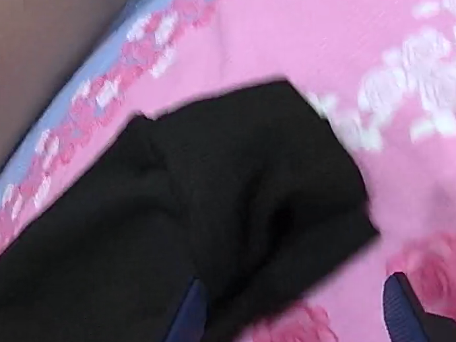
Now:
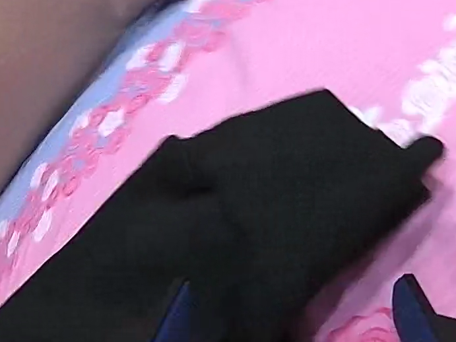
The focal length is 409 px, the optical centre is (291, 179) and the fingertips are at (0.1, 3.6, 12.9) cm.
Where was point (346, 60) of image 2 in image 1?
[315, 44]
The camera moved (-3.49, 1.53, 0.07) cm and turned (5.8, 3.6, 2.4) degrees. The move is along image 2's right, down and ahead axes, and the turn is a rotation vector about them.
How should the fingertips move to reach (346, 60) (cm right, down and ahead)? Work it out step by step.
Match in image 1: (315, 44)
Lens distortion: small
Without the rotation = (315, 44) rotated by (-5.8, -3.6, -2.4) degrees = (284, 88)
Parallax in x = 284 - 346 = -62 px
Pixels from centre = 284 - 291 = -7 px
Depth = (focal length * move right - pixels from centre * move ahead) / parallax = (409 * (-3.49) - (-7) * 0.07) / (-62) = (-1427.41 - (-0.49)) / (-62) = -1426.92 / (-62) = 23.0 cm
Right of the camera ~ 3.2 cm
Down from the camera ~ -7.0 cm
Offset = (right, down, depth) - fingertips = (3.2, -7.0, 23.0) - (0.1, 3.6, 12.9) = (3.1, -10.6, 10.1) cm
Between the fingers? no
